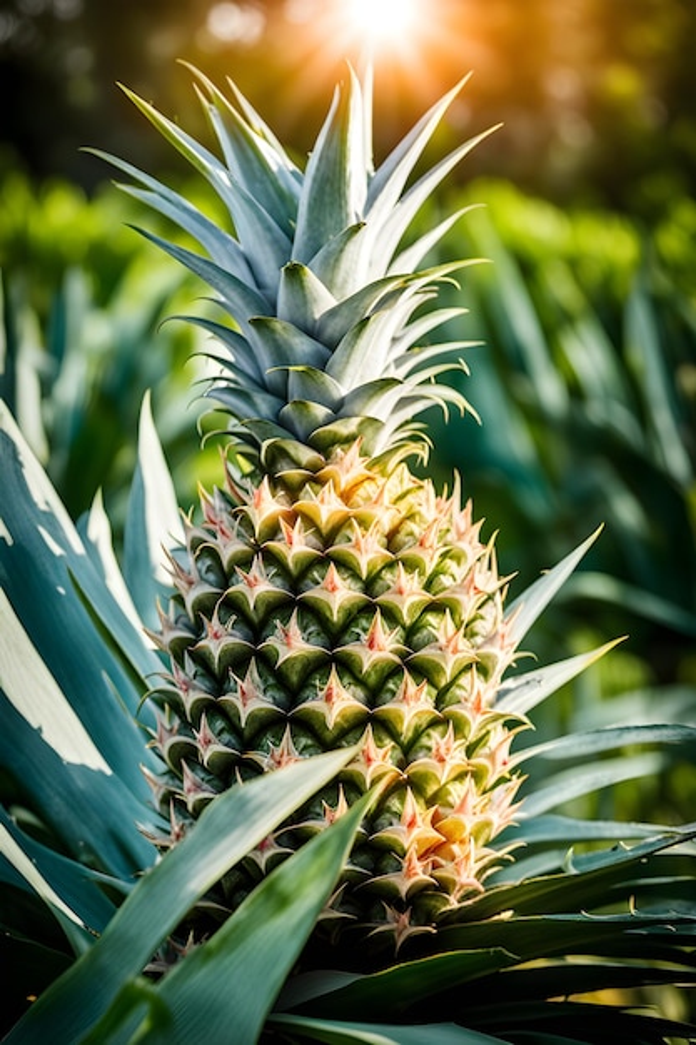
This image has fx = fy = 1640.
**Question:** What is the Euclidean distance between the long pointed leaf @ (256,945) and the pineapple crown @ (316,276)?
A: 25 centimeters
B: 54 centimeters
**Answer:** A

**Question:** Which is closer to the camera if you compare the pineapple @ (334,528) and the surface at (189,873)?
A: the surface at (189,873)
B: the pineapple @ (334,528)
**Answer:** A

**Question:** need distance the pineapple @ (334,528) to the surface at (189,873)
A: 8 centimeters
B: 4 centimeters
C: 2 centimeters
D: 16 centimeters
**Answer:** D

